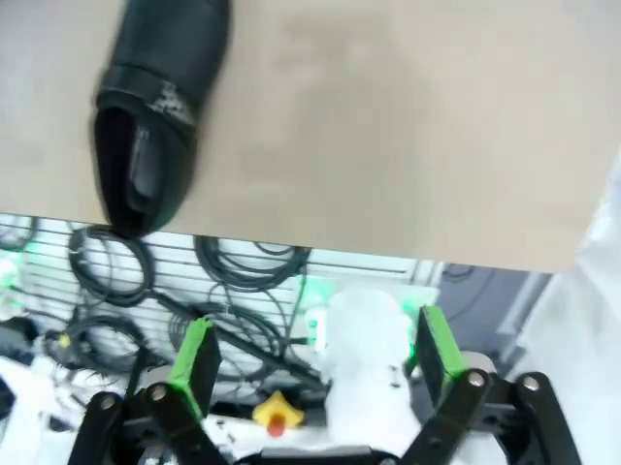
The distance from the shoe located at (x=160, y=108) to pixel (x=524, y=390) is 26 centimetres.
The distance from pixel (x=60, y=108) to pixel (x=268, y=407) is 64 centimetres.
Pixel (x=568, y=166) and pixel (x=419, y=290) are 33 centimetres apart.
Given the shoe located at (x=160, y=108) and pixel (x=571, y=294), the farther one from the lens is pixel (x=571, y=294).
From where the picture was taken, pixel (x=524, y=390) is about 8 centimetres away.
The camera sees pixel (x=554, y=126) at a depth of 28 centimetres.
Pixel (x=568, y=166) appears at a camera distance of 30 centimetres.
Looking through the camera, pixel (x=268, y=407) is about 67 centimetres away.
